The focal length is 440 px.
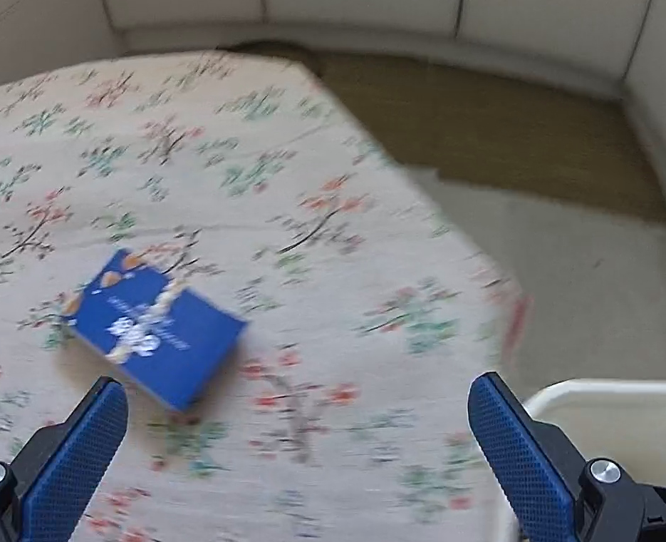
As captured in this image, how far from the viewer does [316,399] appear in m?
0.20

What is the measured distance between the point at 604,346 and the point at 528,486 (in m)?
0.53

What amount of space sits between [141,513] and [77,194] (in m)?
0.21

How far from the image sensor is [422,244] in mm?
250

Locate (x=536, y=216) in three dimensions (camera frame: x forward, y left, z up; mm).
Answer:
(618, -312, 81)

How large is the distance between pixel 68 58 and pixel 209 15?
1.061 feet

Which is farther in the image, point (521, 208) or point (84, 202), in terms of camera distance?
point (521, 208)

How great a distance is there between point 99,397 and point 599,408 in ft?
0.75

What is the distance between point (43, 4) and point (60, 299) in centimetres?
77.8

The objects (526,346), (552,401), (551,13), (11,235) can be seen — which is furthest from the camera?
(551,13)

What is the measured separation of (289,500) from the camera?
171 millimetres

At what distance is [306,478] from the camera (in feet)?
0.58

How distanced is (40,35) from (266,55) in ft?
1.60

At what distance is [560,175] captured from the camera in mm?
670

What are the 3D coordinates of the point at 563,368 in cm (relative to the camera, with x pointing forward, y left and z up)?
(48.1, -28.5, -11.9)

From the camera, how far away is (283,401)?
0.647 feet

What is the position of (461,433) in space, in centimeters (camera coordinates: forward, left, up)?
(18.7, -6.0, -7.5)

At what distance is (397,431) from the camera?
18.9 centimetres

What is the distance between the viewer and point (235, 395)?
199 mm

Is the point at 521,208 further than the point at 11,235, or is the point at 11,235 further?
the point at 521,208

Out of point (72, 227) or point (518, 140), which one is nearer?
point (72, 227)

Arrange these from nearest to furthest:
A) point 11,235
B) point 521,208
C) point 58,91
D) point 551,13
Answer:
1. point 11,235
2. point 58,91
3. point 521,208
4. point 551,13

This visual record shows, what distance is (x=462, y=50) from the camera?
81.8cm
